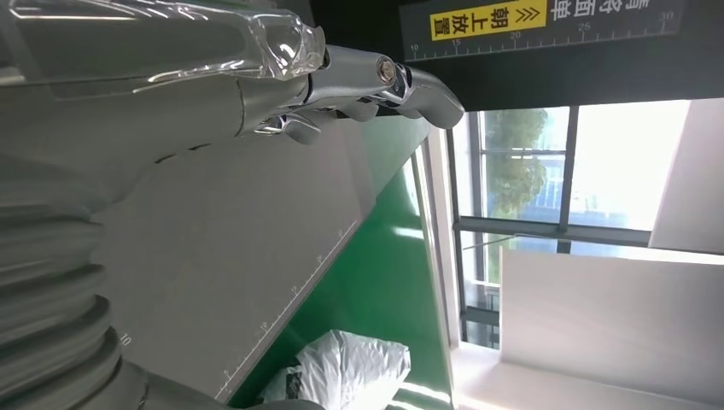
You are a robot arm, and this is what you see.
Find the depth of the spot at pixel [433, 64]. 32.7 centimetres
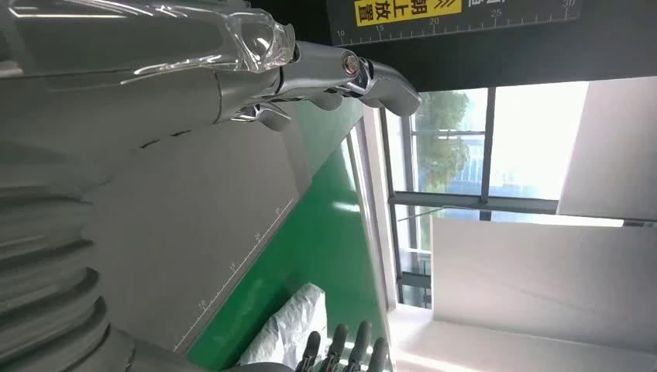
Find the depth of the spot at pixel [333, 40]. 31.7 centimetres
